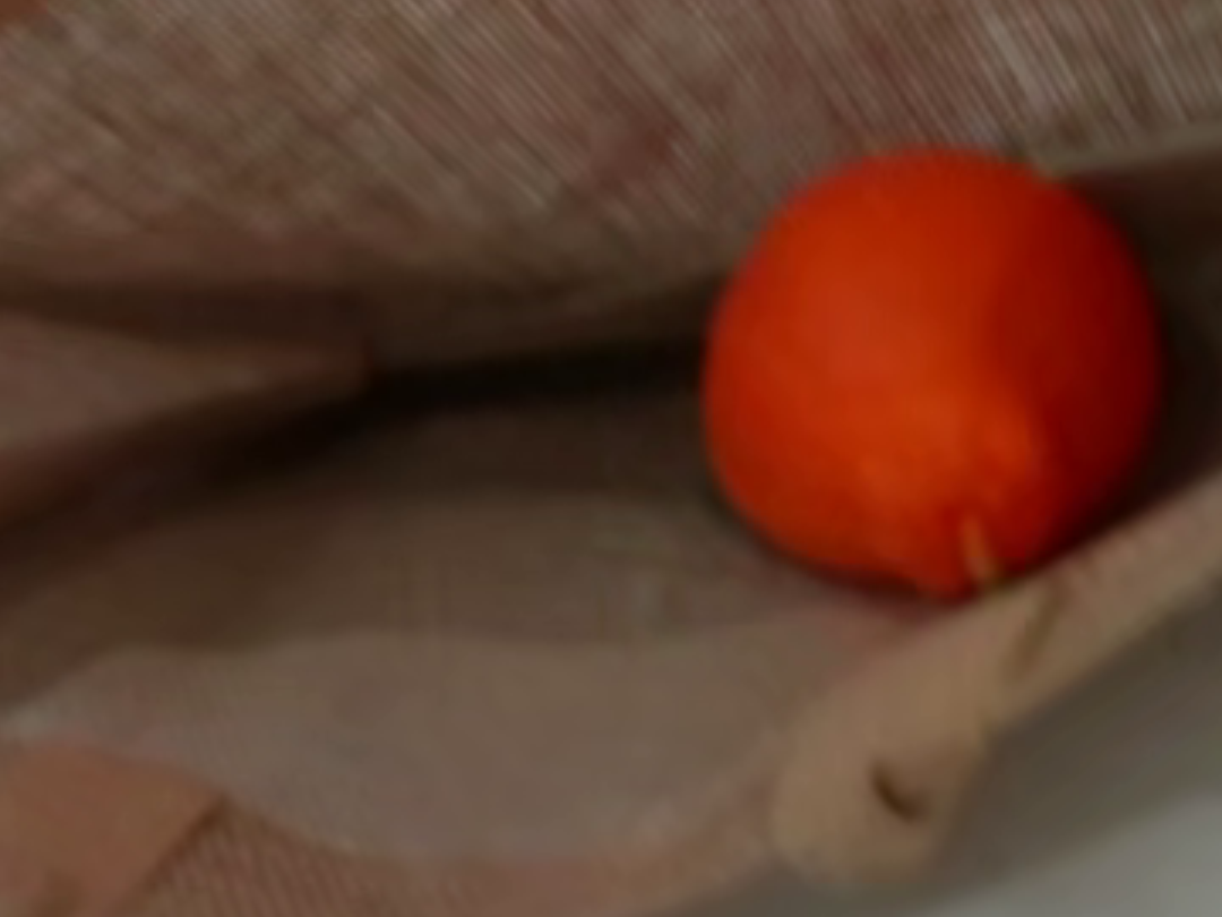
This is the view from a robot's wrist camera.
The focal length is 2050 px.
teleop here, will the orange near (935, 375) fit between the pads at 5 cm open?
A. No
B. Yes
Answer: A. No
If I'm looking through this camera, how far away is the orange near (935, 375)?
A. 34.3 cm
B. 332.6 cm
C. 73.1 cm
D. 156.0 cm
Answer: A. 34.3 cm
